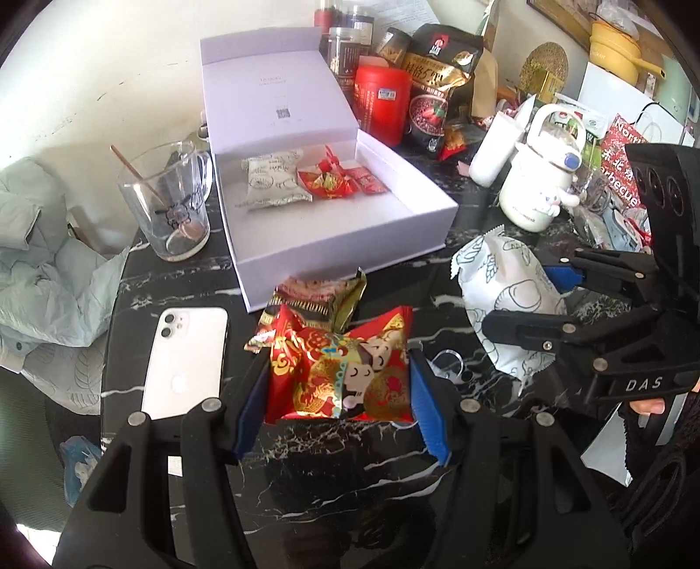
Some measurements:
Of the white phone @ (184, 363) and the red-and-gold snack packet @ (346, 372), the camera is farther from the white phone.
Between the brown-gold packet @ (324, 297) and the open lavender box @ (420, 218), the one more in the foreground is the brown-gold packet.
Between the red-gold packet @ (326, 179) and pixel (153, 173), the object deeper in the scene is the red-gold packet @ (326, 179).
Measured in 3D, the distance from the white patterned packet @ (274, 181) to pixel (427, 348) is 24.0 centimetres.
